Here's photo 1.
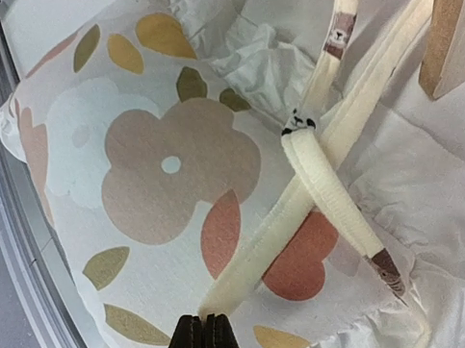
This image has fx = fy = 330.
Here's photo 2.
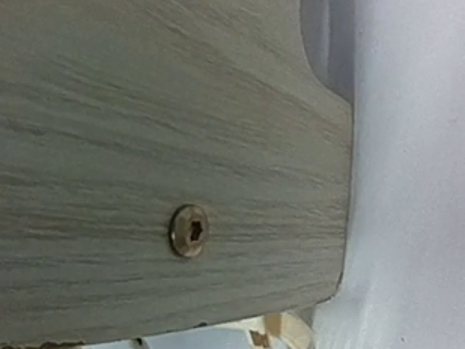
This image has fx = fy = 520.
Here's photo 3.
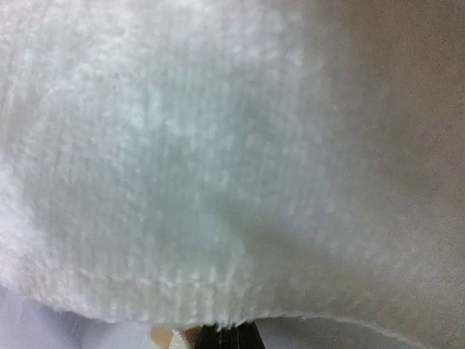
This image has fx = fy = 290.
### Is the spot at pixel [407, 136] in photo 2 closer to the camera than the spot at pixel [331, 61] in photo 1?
No.

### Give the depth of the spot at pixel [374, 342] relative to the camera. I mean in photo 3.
80 millimeters.

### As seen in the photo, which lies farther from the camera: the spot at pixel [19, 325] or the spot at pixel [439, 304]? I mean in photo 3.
The spot at pixel [19, 325].

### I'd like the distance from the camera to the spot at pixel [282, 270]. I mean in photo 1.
107 millimeters.

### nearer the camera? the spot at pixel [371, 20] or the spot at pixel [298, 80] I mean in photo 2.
The spot at pixel [298, 80].

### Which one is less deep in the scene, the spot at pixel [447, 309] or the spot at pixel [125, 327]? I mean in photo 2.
The spot at pixel [125, 327].

